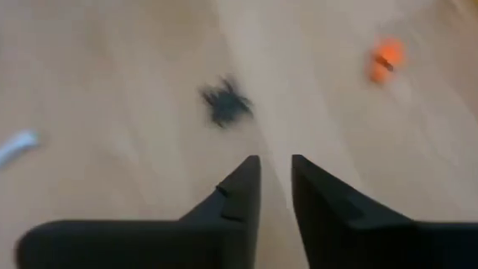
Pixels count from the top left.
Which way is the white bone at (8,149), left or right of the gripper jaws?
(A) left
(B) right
(A) left

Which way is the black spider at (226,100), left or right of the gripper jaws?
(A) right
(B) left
(B) left

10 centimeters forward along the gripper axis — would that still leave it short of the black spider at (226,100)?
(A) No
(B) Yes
(A) No

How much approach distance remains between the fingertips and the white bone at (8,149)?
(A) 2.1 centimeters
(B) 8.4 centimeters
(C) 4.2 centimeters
(C) 4.2 centimeters

